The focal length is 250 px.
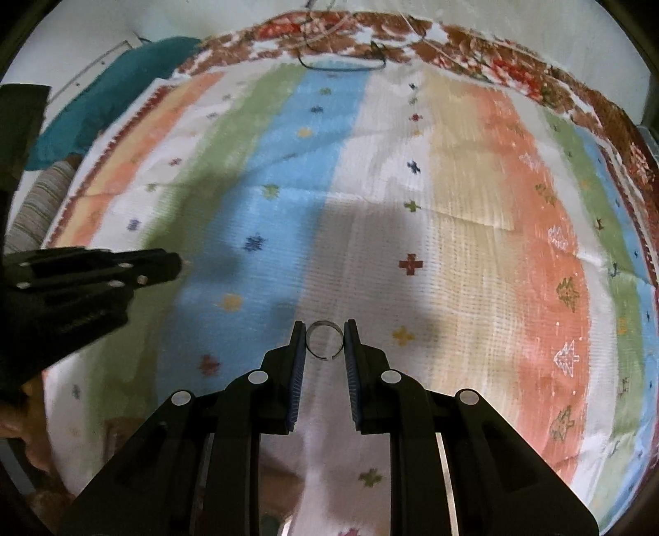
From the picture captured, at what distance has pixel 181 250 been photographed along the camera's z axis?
0.23 metres

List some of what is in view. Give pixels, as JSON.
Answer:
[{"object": "open silver ring", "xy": [325, 342]}]

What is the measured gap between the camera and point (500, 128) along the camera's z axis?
29.0 cm

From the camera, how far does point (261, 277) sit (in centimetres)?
21.2

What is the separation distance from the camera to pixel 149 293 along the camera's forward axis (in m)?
0.21

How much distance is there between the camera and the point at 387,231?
0.22 meters

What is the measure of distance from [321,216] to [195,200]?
15.7 cm

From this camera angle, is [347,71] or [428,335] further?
[347,71]

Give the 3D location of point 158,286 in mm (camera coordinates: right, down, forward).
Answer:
(-172, 17, 215)

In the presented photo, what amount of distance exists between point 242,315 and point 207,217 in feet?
0.40

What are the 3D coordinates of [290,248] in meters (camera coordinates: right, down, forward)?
(-0.034, -0.018, 0.221)

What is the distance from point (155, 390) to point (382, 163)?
32.0cm

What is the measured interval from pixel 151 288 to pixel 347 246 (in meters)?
0.20

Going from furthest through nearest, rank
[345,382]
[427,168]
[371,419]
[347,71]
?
[347,71] > [427,168] > [345,382] > [371,419]

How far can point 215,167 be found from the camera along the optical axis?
11.09 inches

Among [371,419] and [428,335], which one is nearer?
[371,419]

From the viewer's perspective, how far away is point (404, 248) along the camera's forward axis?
0.688 ft

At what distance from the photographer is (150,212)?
0.852 feet
